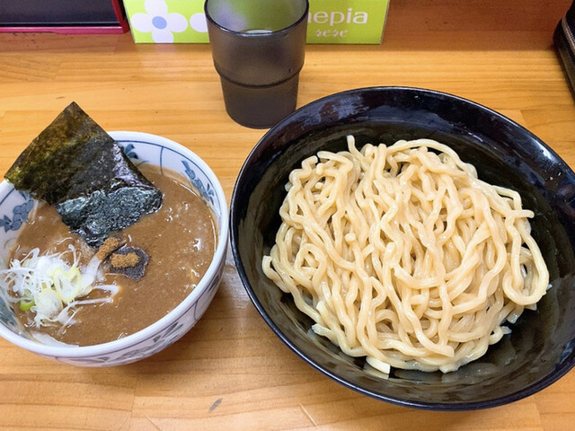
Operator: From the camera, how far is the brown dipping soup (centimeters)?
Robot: 40.5
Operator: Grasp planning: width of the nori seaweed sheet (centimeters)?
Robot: 5.9
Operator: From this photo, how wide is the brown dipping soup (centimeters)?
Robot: 13.4
